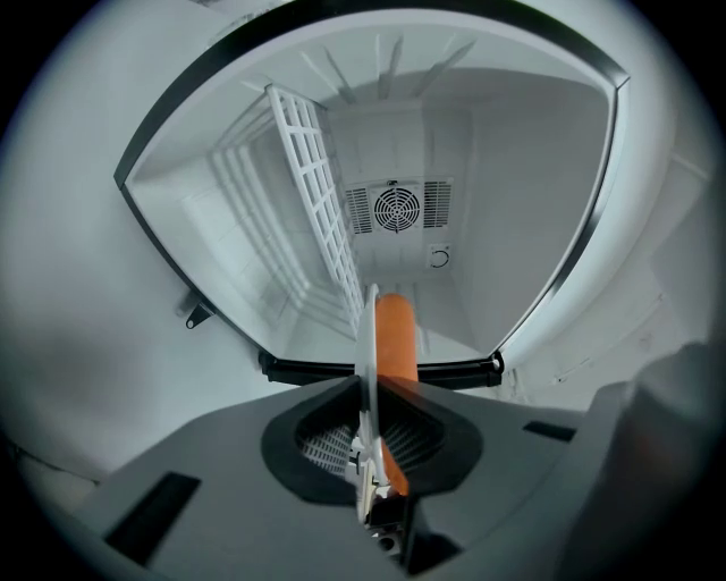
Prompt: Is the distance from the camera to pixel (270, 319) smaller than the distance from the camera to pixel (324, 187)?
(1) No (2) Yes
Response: (1) No

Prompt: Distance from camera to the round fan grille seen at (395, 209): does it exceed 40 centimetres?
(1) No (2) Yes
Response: (1) No

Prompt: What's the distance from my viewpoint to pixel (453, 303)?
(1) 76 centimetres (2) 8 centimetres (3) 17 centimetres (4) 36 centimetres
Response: (4) 36 centimetres

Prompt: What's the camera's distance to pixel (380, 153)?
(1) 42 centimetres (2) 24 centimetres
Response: (2) 24 centimetres

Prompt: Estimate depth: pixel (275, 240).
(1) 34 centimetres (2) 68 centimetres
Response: (1) 34 centimetres

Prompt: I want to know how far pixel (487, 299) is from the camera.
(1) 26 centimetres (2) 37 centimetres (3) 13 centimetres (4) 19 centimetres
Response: (1) 26 centimetres

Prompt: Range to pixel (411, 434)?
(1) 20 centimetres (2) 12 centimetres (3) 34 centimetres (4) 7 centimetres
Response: (4) 7 centimetres

